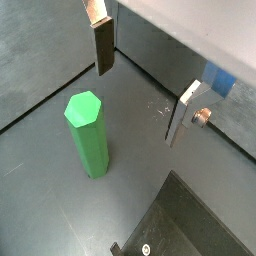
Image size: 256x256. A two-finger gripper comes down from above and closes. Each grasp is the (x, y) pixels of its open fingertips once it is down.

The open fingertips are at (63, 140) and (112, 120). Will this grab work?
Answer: Yes

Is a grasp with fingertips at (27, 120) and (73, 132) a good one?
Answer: No

